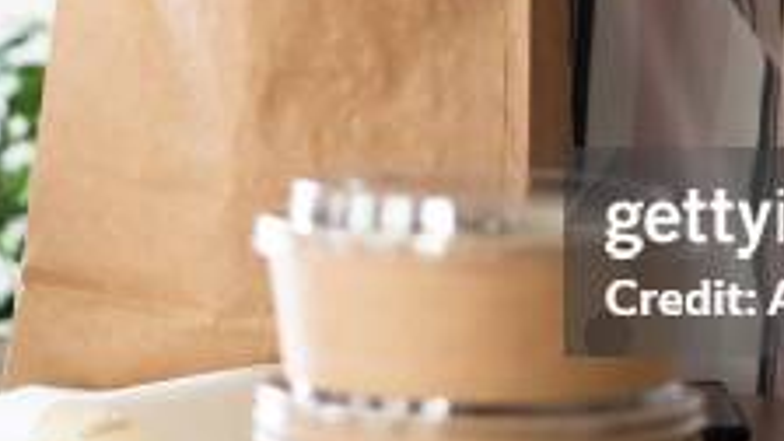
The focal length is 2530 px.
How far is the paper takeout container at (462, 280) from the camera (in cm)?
75.2
